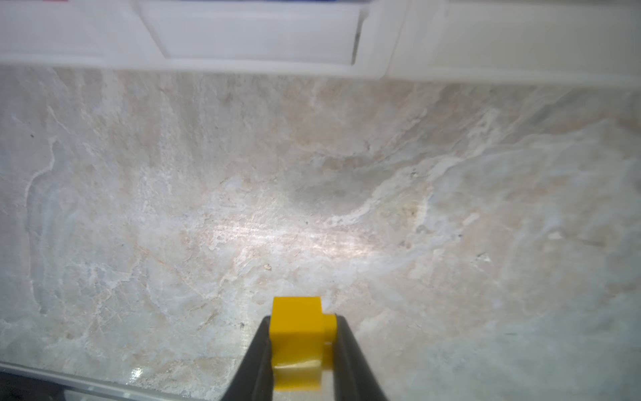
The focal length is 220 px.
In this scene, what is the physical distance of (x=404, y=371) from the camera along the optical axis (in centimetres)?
18.7

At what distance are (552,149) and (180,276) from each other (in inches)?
10.53

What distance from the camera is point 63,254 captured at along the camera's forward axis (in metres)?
0.193

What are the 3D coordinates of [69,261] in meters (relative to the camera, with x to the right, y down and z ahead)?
(-0.204, 0.049, 0.194)

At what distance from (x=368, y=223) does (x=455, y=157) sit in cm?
6.5

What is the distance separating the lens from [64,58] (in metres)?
0.115

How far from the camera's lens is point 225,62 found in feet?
0.347

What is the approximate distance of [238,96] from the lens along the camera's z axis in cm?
14.2

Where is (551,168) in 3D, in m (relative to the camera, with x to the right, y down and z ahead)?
(0.147, -0.018, 0.134)

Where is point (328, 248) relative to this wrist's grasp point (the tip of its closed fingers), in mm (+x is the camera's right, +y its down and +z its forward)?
(18, -18, 70)

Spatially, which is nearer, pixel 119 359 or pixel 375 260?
pixel 375 260

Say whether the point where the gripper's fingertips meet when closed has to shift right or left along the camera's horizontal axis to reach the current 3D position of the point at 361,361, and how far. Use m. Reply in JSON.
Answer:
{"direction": "right", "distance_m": 0.018}

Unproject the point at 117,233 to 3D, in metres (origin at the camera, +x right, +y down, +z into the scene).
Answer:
(-0.150, 0.024, 0.180)

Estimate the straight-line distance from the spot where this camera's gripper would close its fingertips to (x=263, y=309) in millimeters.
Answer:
102

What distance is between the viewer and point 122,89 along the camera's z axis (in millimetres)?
148

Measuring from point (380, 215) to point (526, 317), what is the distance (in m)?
0.130

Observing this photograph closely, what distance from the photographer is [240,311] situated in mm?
188

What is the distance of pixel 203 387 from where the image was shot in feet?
0.720

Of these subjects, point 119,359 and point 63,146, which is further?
point 119,359

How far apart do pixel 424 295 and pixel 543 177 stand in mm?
102

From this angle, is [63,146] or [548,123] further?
[63,146]

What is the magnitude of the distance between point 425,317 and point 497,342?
58 mm

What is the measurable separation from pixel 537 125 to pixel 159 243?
26.4cm

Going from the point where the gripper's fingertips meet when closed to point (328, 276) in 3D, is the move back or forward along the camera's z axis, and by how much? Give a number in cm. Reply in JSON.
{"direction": "forward", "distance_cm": 7.6}

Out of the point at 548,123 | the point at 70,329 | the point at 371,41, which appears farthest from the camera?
the point at 70,329

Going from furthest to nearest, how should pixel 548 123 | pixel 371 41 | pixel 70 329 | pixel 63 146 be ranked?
1. pixel 70 329
2. pixel 63 146
3. pixel 548 123
4. pixel 371 41

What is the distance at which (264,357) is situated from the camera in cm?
7.0
